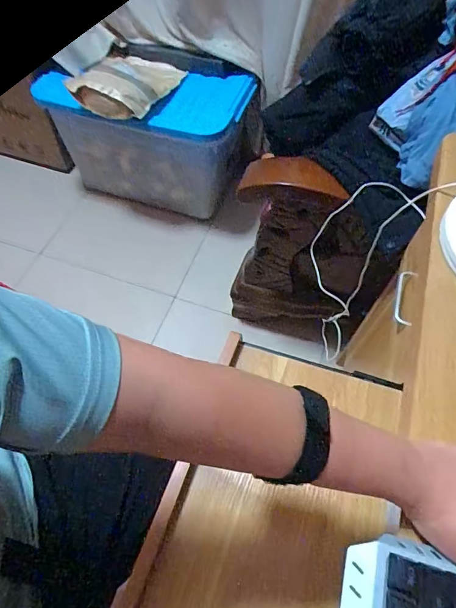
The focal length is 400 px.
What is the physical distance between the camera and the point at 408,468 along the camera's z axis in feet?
0.998

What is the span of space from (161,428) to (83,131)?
1.039 meters

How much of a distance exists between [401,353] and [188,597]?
0.456 m

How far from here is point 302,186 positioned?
77.3cm

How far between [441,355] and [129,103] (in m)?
0.893

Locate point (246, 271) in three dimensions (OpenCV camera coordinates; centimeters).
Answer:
(5.1, -8.9, 109.3)

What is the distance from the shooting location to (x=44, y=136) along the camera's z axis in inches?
49.29

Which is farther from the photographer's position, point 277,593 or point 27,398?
point 277,593

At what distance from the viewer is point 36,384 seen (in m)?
0.217

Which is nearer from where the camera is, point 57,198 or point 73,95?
point 73,95

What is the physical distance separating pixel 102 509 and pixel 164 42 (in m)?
1.057

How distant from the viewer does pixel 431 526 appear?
0.974ft

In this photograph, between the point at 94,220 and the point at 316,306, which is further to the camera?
the point at 94,220

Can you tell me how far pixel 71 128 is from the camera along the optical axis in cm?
108.4

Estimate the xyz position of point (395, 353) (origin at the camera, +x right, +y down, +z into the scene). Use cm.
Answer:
(27.4, 8.0, 65.6)

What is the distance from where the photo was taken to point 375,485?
292 millimetres

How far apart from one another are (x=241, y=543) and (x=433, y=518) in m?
0.225

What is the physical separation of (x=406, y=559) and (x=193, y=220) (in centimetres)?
122.3

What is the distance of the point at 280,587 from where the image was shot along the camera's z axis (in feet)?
1.371

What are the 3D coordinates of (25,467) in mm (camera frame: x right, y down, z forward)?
(-252, 204, 498)

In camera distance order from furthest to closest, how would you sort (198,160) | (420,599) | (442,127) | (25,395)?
(198,160), (442,127), (420,599), (25,395)

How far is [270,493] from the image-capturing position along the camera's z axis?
46.7 centimetres

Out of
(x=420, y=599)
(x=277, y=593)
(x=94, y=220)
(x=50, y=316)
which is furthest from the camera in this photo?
(x=94, y=220)
